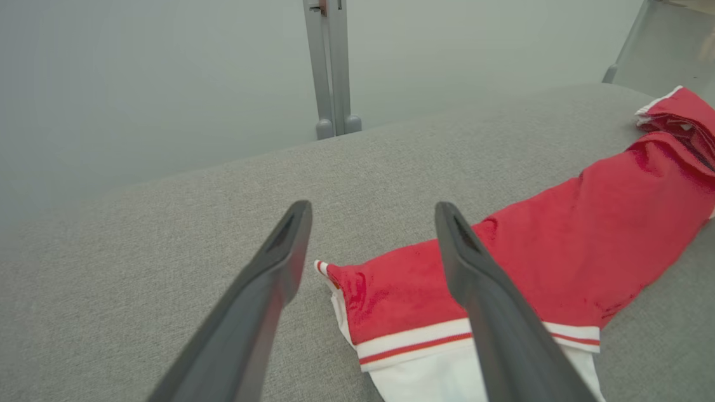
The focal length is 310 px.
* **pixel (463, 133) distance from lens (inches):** 17.0
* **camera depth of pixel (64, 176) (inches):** 23.8
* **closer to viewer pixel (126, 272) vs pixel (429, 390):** pixel (429, 390)
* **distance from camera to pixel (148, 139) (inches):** 24.5
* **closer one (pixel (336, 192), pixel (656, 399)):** pixel (656, 399)
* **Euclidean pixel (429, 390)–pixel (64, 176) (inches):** 30.4
